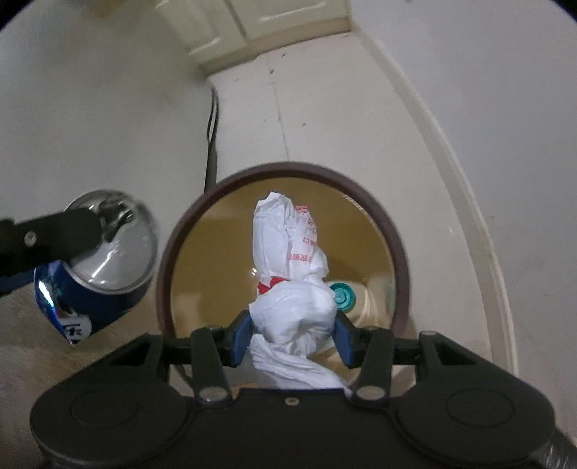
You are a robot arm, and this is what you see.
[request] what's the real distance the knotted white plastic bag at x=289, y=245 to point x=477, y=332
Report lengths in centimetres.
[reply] About 42.5 centimetres apart.
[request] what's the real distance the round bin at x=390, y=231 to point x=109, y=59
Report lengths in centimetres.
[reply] About 52.4 centimetres apart.
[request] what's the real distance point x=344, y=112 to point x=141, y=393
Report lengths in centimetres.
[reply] About 66.4 centimetres apart.
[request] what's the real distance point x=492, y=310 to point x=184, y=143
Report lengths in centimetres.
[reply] About 68.9 centimetres apart.
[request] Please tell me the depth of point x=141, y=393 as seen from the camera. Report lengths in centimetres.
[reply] 4.9 centimetres.
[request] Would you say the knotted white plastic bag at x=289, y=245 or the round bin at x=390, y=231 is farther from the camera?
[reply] Probably the round bin.
